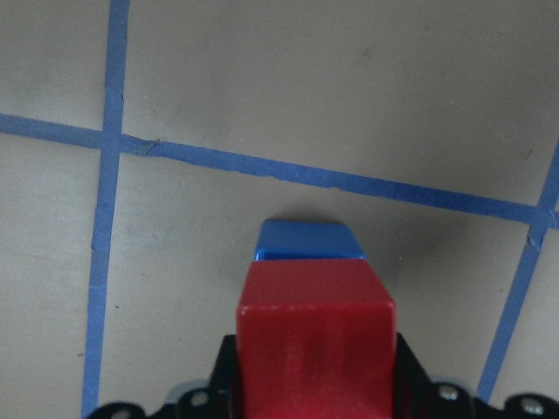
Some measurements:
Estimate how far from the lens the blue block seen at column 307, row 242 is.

18.9 cm

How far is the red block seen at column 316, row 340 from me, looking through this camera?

12.8 cm

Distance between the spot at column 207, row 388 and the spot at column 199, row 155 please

13.0 cm

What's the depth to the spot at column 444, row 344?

24.1 cm

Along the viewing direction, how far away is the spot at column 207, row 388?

11.6 cm

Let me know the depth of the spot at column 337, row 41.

20.1 cm

